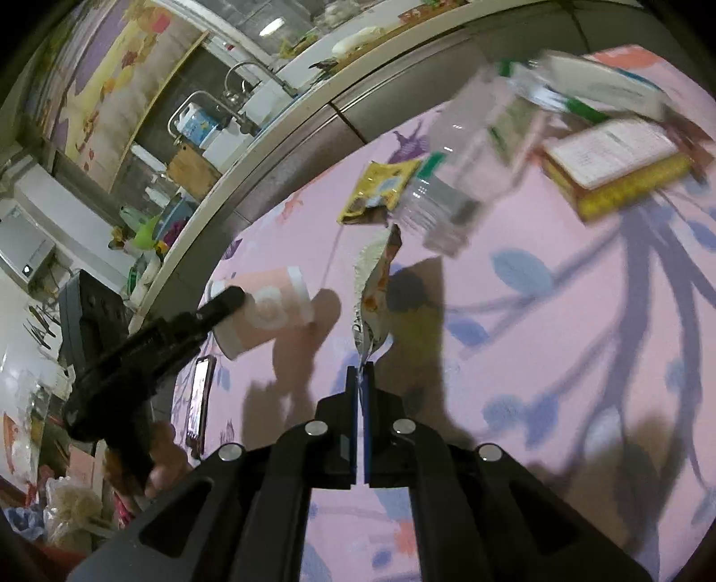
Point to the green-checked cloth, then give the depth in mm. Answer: Green-checked cloth not visible.
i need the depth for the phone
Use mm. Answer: ~357 mm.
